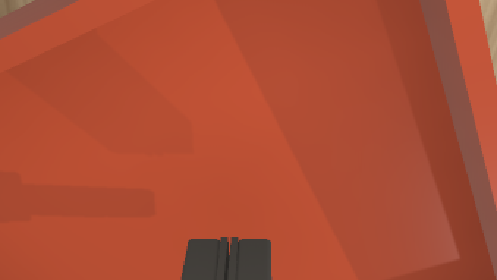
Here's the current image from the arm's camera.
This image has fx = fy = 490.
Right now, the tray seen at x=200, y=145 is 1.2 inches from the gripper tips.
